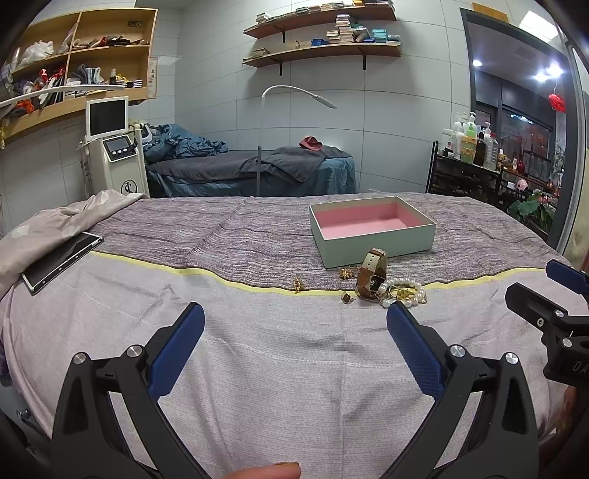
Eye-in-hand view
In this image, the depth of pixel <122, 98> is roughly 102.0 cm.
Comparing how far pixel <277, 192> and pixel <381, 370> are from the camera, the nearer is pixel <381, 370>.
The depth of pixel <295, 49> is 117.5 cm.
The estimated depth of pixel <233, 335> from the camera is 21.2 cm.
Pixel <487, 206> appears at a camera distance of 49.4 cm.
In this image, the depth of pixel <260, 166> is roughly 102.7 cm.
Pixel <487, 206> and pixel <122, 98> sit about 207.2 cm from each other.
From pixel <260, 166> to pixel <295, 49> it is 99.6 cm.
